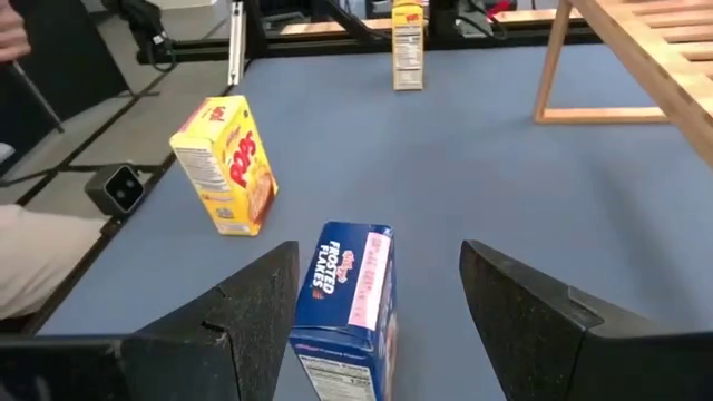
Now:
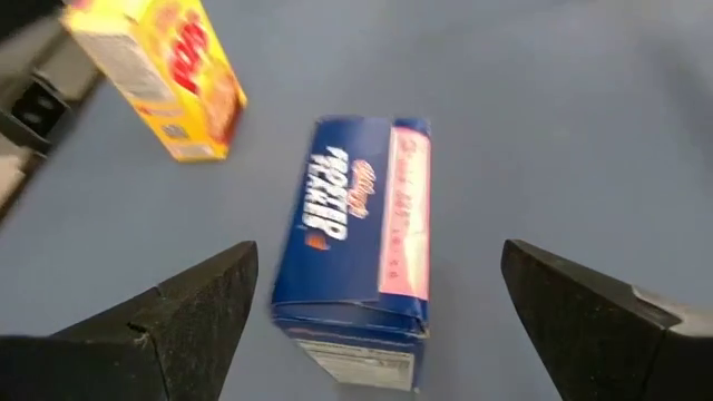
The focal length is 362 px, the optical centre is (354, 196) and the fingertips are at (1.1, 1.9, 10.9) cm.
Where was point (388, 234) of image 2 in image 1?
[357, 293]
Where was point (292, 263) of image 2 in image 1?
[302, 305]
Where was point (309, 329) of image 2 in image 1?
[307, 345]
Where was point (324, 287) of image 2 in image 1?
[318, 319]
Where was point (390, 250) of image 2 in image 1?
[357, 301]
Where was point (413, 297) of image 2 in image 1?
[367, 328]
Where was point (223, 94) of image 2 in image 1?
[262, 186]
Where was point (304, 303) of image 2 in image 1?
[306, 328]
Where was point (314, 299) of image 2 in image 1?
[312, 325]
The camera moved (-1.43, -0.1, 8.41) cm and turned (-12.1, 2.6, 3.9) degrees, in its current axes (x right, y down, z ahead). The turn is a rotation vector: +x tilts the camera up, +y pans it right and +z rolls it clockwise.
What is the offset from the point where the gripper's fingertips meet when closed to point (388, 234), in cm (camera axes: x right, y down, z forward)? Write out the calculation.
Same point in image 1: (357, 293)
Lens distortion: small
With the camera's turn undone = (357, 293) rotated by (12.1, -2.6, -3.9) degrees = (345, 215)
Shift in x = 345 - 388 = -43 px
Pixels from centre = 345 - 354 = -9 px
Depth = (focal length × move right - pixels from centre × move ahead) / shift = (362 × (-1.43) - (-9) × 8.41) / (-43) = (-517.66 - (-75.69)) / (-43) = -441.97 / (-43) = 10.3 cm
Right of the camera = (x - centre x) × depth / focal length = (388 - 354) × 10.3 / 362 = 1.0 cm
Down from the camera = (y - centre y) × depth / focal length = (234 - 196) × 10.3 / 362 = 1.1 cm
From the fingertips = (right, down, depth) - fingertips = (1.0, 1.1, 10.3) - (1.1, 1.9, 10.9) = (-0.1, -0.8, -0.6) cm
Between the fingers? yes
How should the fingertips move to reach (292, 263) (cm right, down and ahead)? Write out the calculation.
Same point in image 1: (302, 305)
Lens distortion: small
With the camera's turn undone = (302, 305) rotated by (12.1, -2.6, -3.9) degrees = (292, 230)
Shift in y = 230 - 263 = -33 px
Pixels from centre = 230 - 196 = 34 px
Depth = (focal length × move down - pixels from centre × move ahead) / shift = (362 × (-0.1) - 34 × 8.41) / (-33) = (-36.2 - 285.94) / (-33) = -322.14 / (-33) = 9.8 cm
Right of the camera = (x - centre x) × depth / focal length = (292 - 354) × 9.8 / 362 = -1.7 cm
Down from the camera = (y - centre y) × depth / focal length = (263 - 196) × 9.8 / 362 = 1.8 cm
From the fingertips = (right, down, depth) - fingertips = (-1.7, 1.8, 9.8) - (1.1, 1.9, 10.9) = (-2.8, -0.1, -1.1) cm
Between the fingers? maybe
